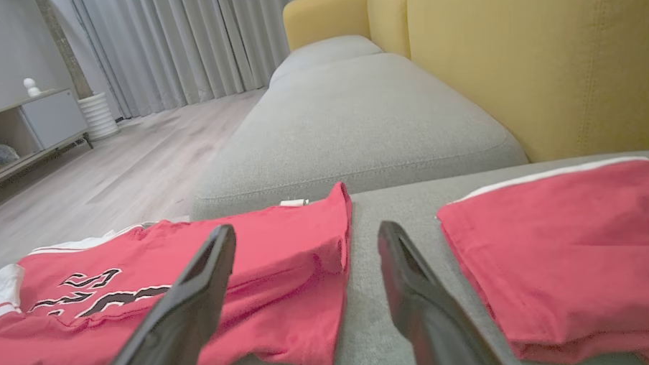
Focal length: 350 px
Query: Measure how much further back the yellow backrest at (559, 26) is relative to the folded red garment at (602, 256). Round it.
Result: By about 0.30 m.
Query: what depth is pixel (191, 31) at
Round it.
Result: Looks like 3.42 m.
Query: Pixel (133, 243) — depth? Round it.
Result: 0.37 m or so.
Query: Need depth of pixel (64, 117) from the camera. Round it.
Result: About 2.50 m from the camera.
